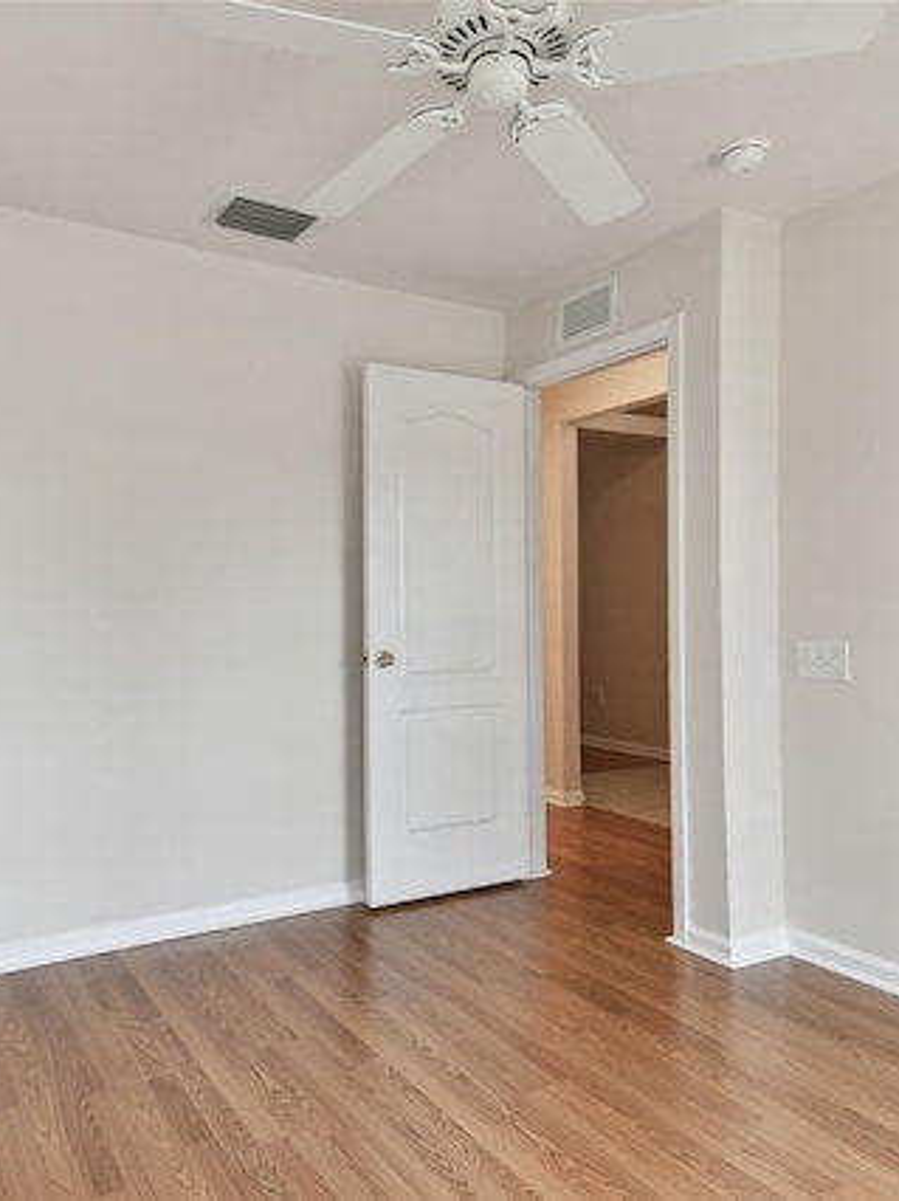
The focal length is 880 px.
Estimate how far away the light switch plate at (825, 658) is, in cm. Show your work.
Opposite edges: (793, 660), (851, 660)
Real size ~ 18.7 cm
Size in pixels = 851 - 793 = 58 px
Distance from the camera = focal length * real size / size in pixels = 880 * 18.7 / 58 = 283.7 cm
